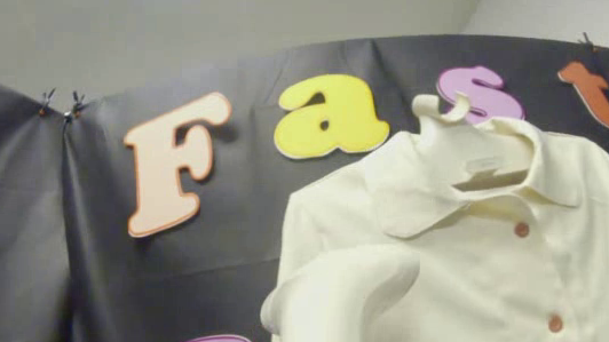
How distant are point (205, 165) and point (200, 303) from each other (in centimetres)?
31.4

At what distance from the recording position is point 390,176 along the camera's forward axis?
340 mm

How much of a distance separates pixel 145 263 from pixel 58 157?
43.4 centimetres

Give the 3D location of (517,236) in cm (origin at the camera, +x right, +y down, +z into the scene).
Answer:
(18.9, 5.8, 29.0)

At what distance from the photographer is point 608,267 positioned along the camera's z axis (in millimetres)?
263

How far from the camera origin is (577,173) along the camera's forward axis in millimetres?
336

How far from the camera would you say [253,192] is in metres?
0.712

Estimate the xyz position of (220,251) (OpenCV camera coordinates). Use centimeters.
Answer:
(-15.4, 16.0, 65.1)

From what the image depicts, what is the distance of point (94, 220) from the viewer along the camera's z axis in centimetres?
72.0

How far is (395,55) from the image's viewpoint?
94.3cm

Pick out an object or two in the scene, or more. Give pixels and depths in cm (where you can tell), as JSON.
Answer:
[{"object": "pale hanger", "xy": [482, 158]}, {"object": "cream button-up shirt", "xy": [546, 312], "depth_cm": 24.3}]

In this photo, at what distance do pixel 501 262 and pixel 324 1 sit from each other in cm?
232.8

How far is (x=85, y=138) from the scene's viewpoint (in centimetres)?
86.6

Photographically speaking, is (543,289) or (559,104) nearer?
(543,289)

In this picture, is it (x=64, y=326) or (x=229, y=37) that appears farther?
(x=229, y=37)

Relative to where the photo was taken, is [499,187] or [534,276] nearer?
[534,276]

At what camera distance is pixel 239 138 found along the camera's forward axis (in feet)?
2.610

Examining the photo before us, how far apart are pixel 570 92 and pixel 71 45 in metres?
2.334
